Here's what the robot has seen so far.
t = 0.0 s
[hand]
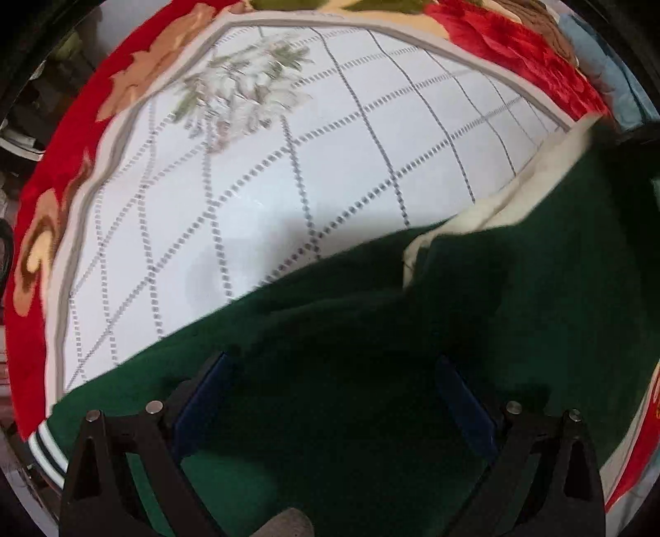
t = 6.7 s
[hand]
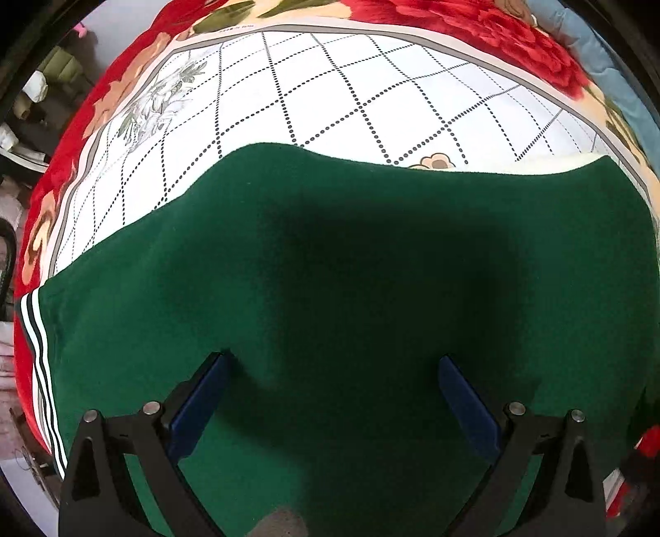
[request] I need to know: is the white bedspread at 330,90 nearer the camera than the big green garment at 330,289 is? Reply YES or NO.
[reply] NO
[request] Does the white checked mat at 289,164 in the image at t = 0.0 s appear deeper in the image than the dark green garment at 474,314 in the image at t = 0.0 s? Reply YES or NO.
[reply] YES
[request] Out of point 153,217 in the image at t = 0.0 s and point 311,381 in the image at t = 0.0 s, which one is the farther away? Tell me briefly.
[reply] Point 153,217 in the image at t = 0.0 s is further.
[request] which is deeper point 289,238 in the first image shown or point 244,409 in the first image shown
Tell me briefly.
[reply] Point 289,238 in the first image shown lies farther out.
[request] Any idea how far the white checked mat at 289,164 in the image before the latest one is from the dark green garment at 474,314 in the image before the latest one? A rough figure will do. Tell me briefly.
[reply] They're about 137 mm apart.
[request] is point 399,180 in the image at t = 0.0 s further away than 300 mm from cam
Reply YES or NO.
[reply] NO
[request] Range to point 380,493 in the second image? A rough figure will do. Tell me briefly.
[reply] 92 mm or so.
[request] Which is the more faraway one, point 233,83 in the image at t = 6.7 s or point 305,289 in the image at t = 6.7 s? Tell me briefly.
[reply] It's point 233,83 in the image at t = 6.7 s.
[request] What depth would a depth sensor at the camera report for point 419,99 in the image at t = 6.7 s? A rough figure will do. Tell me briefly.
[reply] Its depth is about 154 mm.
